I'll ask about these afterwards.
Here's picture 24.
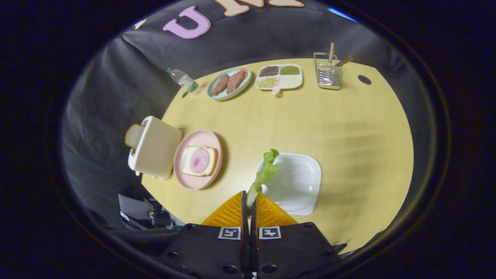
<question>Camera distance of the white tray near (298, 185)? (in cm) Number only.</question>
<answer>25.1</answer>
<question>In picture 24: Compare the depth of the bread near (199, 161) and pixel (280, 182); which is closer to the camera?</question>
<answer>pixel (280, 182)</answer>
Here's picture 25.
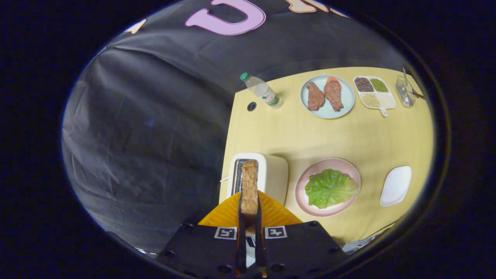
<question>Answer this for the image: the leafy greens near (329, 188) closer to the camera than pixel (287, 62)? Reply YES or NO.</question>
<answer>YES</answer>
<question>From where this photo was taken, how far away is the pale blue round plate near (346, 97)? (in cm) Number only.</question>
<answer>33.0</answer>
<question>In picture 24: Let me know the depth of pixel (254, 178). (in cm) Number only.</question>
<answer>30.1</answer>
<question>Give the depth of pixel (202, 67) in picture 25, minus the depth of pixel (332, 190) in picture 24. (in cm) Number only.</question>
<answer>34.3</answer>
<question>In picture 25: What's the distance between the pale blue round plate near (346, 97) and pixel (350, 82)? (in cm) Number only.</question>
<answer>10.0</answer>
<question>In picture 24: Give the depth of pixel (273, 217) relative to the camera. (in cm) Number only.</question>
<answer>8.7</answer>
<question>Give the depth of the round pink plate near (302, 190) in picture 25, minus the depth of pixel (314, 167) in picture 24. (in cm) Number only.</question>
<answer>10.9</answer>
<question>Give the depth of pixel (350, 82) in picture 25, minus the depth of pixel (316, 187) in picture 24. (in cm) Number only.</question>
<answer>9.6</answer>
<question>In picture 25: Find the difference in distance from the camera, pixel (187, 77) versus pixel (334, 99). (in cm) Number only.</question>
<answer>23.1</answer>
